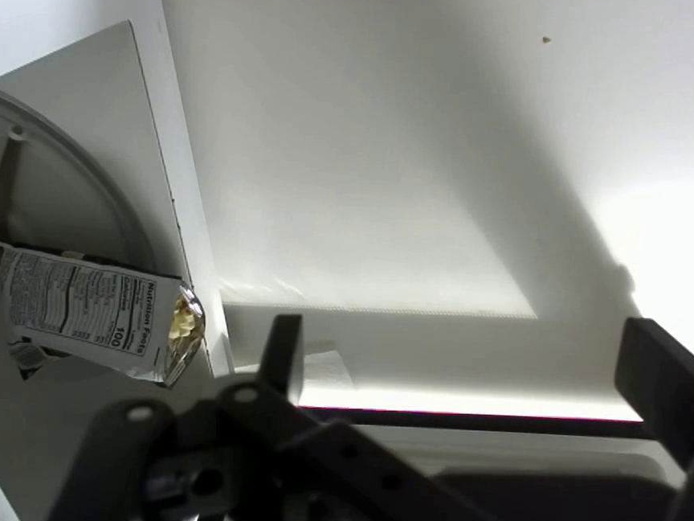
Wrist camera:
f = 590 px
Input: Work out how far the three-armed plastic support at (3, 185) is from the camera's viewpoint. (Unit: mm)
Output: 440 millimeters.
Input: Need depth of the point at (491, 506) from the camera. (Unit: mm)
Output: 86 millimeters.
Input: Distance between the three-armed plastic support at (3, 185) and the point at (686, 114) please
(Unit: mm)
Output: 484 millimeters.
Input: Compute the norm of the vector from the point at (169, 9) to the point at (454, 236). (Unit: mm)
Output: 259 millimeters.
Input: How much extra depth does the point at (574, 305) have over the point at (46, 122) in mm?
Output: 76 millimeters.
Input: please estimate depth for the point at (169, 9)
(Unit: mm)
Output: 398 millimeters.
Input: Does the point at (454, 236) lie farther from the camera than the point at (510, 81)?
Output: Yes.
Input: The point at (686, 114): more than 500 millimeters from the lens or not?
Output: No.
